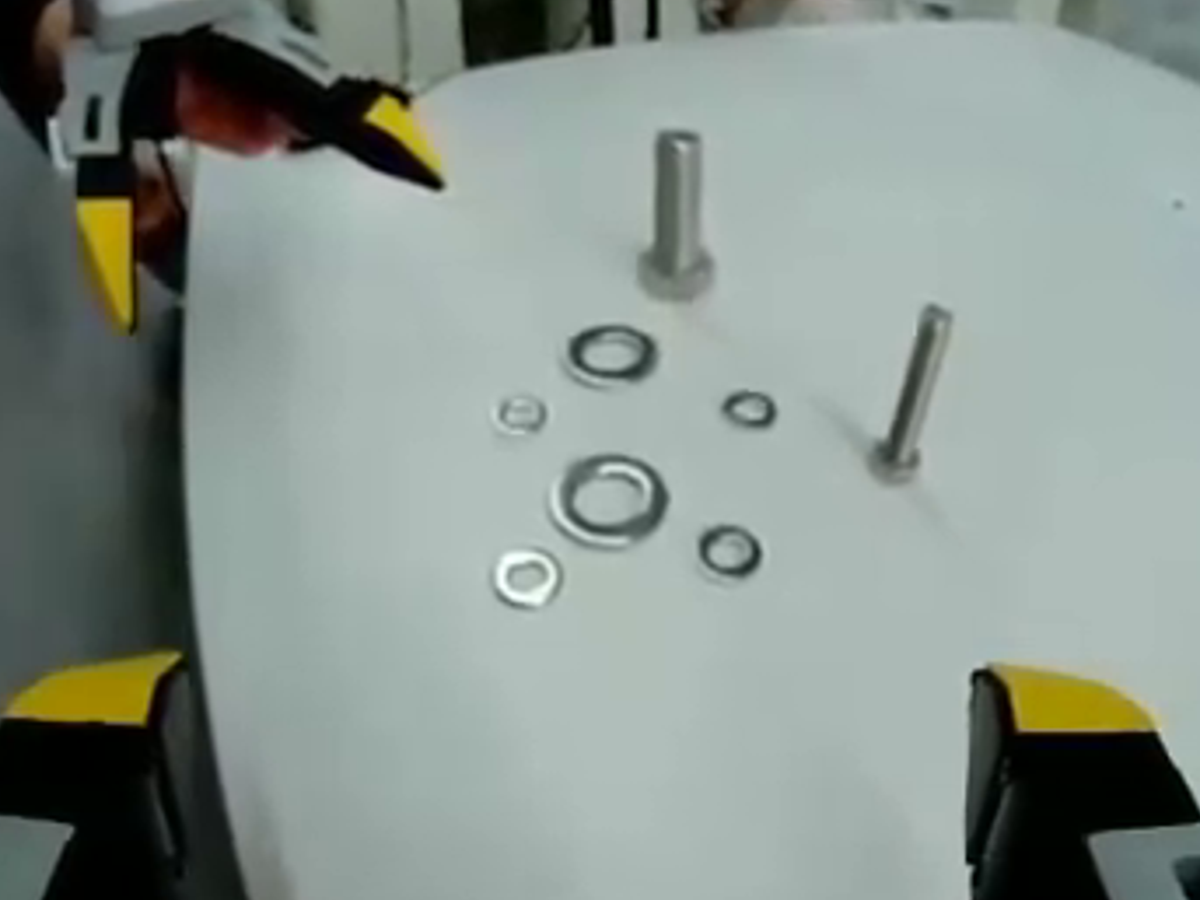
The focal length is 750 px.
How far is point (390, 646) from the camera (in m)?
0.185
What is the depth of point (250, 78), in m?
0.291
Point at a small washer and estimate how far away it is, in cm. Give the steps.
Location: (606, 355)
Opposite edges: (564, 361), (654, 349)
Span in pixels = √((654 − 564)² + (361 − 349)²) = 91 px
Actual span ≈ 3.5 cm
Depth = focal length × actual span / span in pixels = 750 × 3.5 / 91 = 28.8 cm
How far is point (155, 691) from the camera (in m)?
0.087
